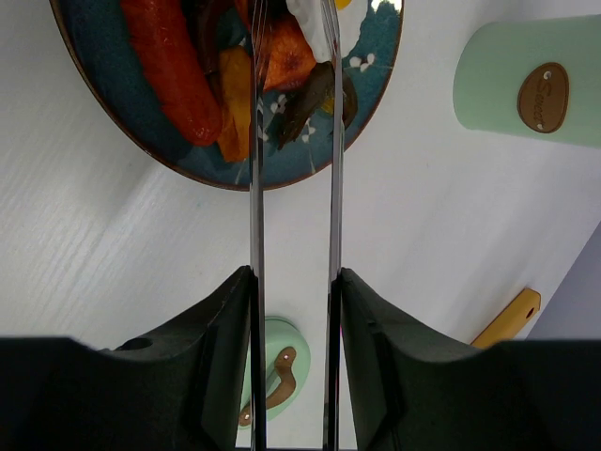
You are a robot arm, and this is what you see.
Input: How far should I advance the hand so its fingertips are level with the red sausage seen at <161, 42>, in centimeters?
Output: 10.1
Input: How far should I advance the hand so its fingertips are level with the food seen at <235, 61>, in centimeters?
Output: 13.1
Input: How far should I advance the hand so its fingertips are level with the dark blue plate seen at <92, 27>, in centimeters?
Output: 9.8
Input: Would you need to slide right to line up with the food seen at <235, 61>?
Output: No
Input: does the tool need to go right to center on the dark blue plate
Output: No
Input: Operator question: is the red sausage on the right of the gripper?
Output: No
